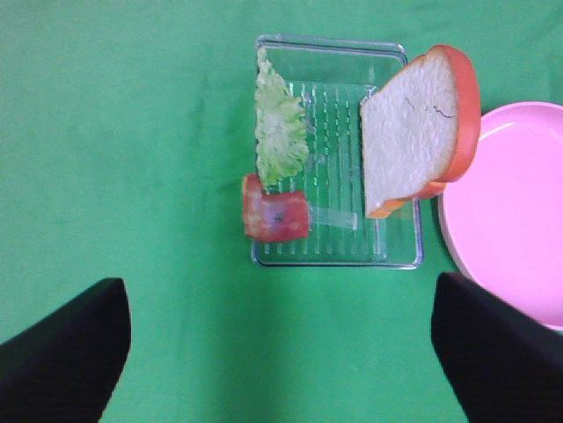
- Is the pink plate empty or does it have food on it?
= it looks empty
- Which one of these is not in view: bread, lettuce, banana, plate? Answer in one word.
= banana
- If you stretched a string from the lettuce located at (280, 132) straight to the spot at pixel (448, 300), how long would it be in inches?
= 11
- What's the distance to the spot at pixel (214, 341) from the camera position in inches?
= 14
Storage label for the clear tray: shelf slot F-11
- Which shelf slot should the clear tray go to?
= F-11
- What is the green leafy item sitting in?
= a clear tray
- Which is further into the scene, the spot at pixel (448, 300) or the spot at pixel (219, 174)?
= spot at pixel (219, 174)
